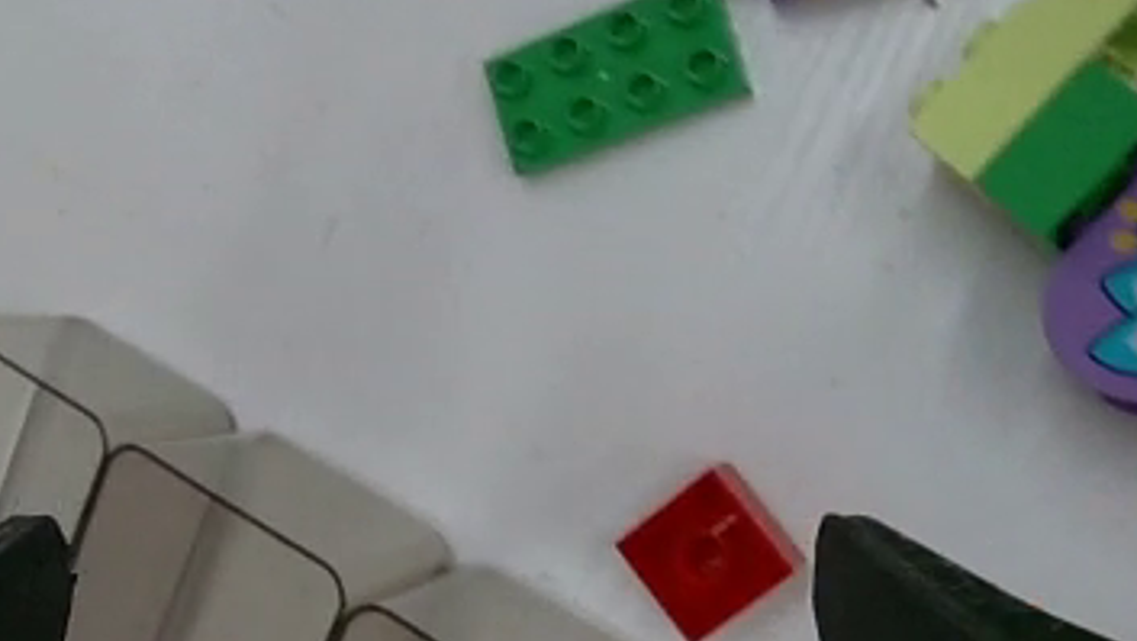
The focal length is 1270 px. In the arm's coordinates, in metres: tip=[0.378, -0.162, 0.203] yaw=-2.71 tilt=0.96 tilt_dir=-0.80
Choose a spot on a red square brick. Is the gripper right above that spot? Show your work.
Red square brick: pixel (707, 552)
Where the gripper would land: (774, 463)
Error right in the image ≈ -0.012 m
Error up in the image ≈ -0.020 m
Image right, in the arm's axes = (cos(yaw), sin(yaw)) = (cos(-2.71), sin(-2.71)) = (-0.908, -0.418)
Image up, in the arm's axes = (-sin(yaw), cos(yaw)) = (0.418, -0.908)
Move = error right × image right + error up × image up = -0.012 × (-0.908, -0.418) + (-0.020) × (0.418, -0.908) = (0.003, 0.023) m
Goal = tip + move = (0.378, -0.162) + (0.003, 0.023) = (0.381, -0.139) m
Length of the move = √(0.003² + 0.023²) = 0.023 m
Lined up (within 0.02 m)? 0.023 ≥ 0.02, so no
